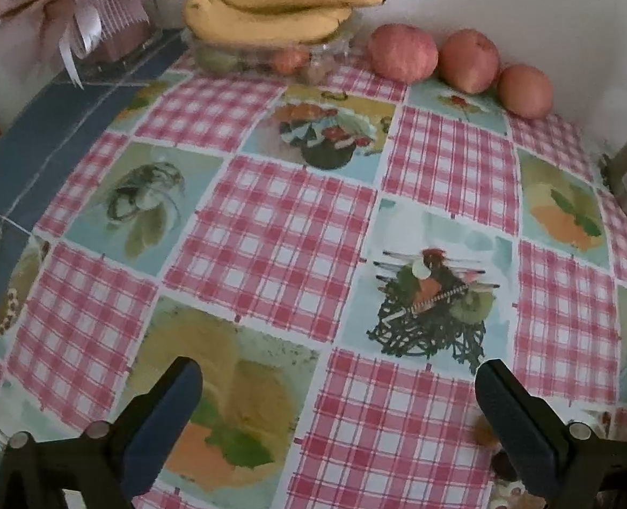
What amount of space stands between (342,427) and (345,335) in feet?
0.185

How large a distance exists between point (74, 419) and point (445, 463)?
0.244 meters

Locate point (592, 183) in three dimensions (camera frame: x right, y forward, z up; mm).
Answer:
(317, 270, 85)

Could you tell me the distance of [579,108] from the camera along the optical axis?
30.8 cm

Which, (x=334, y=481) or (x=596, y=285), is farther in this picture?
(x=596, y=285)

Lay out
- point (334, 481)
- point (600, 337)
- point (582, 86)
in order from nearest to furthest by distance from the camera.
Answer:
point (334, 481) → point (600, 337) → point (582, 86)

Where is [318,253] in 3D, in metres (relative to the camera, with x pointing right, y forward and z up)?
(0.003, 0.222, 0.000)

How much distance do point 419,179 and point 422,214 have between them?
0.111 feet

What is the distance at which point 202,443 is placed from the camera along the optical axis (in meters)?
0.163

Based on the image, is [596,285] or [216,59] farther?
[216,59]

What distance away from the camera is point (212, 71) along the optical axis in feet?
1.055

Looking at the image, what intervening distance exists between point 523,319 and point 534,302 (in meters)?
0.019

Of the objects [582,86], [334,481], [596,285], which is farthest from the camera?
[582,86]

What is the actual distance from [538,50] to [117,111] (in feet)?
1.648

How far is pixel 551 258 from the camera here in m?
0.223

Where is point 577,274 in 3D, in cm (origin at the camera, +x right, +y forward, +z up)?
(22.6, 21.6, -1.6)

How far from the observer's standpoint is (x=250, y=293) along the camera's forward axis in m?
0.208

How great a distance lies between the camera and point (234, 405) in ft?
0.574

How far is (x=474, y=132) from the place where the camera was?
11.24 inches

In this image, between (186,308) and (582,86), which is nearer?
(186,308)

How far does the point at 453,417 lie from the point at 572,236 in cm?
20.1

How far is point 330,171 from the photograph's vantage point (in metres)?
0.255

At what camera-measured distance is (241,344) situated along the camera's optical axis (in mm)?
193
